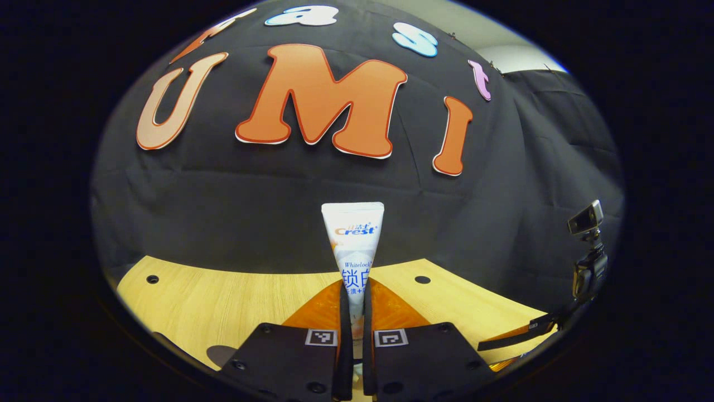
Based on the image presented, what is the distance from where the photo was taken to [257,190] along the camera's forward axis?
13.45 inches

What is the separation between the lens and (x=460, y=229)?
63.5cm

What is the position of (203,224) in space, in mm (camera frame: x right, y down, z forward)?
(-369, 55, 311)

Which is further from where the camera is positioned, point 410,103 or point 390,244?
point 390,244

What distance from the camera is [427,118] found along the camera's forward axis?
1.388ft

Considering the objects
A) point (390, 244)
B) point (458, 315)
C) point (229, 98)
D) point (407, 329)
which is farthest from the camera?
point (390, 244)

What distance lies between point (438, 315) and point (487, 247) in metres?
0.55

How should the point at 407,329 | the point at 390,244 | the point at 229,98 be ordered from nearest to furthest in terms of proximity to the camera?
the point at 407,329 → the point at 229,98 → the point at 390,244

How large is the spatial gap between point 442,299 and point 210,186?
0.69 meters

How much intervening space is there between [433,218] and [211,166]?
0.66m

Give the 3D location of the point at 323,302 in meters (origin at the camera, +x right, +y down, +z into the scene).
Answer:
(-0.022, 0.076, 0.103)

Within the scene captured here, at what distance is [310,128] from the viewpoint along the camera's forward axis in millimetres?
322

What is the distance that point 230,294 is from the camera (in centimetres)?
30.8

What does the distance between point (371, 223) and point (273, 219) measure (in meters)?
0.34

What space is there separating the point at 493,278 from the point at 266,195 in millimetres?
1135

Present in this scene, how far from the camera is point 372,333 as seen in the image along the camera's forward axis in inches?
2.76

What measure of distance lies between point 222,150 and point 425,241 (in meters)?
0.68

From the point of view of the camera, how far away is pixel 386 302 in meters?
0.10

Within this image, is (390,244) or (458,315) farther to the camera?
(390,244)

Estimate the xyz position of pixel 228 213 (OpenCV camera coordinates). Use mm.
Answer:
(-291, 23, 331)

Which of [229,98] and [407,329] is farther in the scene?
[229,98]

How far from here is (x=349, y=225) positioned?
0.351 feet

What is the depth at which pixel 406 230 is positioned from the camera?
54.6 cm
